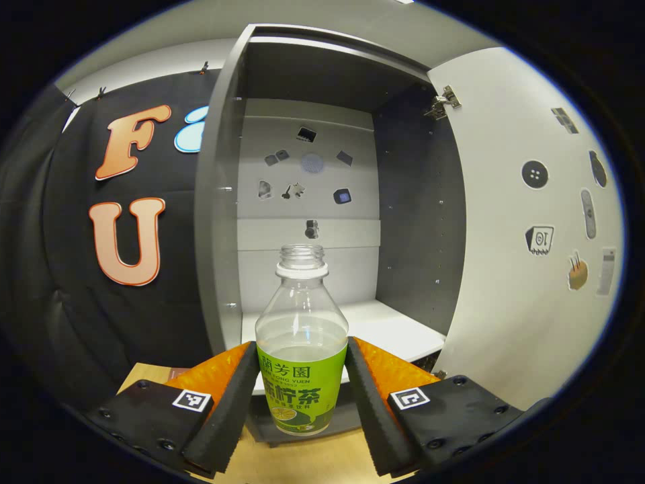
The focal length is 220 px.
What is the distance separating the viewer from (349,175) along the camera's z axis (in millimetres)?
525

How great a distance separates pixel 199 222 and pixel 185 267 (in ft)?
1.712

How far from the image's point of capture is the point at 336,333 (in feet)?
0.384

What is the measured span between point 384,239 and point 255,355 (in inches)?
18.35

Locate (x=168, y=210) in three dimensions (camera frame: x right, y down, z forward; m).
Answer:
(-0.470, -0.115, 0.530)

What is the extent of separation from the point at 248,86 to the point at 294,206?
381 millimetres

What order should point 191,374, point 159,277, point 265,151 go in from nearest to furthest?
point 191,374, point 265,151, point 159,277

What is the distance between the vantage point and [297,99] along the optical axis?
0.472 m

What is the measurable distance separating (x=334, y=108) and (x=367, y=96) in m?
0.112

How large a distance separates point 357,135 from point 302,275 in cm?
56.2

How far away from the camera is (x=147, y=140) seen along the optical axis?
47.6 centimetres

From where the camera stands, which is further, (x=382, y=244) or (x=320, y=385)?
(x=382, y=244)

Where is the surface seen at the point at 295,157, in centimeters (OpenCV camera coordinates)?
(-6.0, -23.3, 48.2)

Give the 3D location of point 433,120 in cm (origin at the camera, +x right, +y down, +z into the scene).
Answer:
(23.3, -27.5, 32.6)

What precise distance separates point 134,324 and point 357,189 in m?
0.919

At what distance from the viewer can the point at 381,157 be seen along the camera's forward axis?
52.5cm

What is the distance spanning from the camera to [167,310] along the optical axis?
1.800ft

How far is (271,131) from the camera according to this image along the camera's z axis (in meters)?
0.461

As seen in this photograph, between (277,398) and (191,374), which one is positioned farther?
(277,398)

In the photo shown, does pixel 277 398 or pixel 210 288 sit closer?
pixel 277 398

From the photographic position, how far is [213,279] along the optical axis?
17.4 cm

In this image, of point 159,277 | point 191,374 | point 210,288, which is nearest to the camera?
point 191,374

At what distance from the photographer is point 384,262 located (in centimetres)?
53.1
